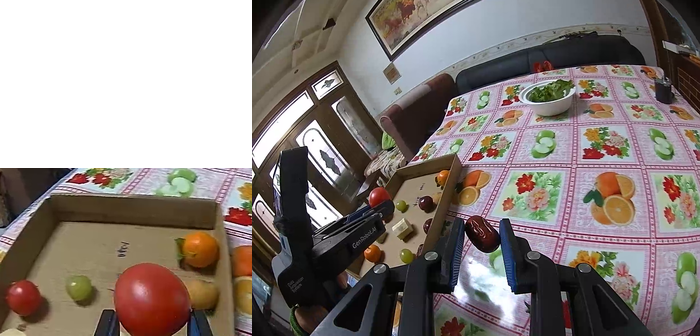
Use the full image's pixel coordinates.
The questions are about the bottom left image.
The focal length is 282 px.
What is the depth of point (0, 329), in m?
0.230
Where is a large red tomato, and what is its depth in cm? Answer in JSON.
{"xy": [151, 301], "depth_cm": 10.8}
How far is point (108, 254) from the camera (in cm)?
29.2
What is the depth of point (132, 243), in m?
0.302
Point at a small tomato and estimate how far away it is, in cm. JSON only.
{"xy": [23, 297], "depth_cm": 22.5}
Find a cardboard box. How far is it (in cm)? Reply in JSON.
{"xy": [134, 208], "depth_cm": 31.3}
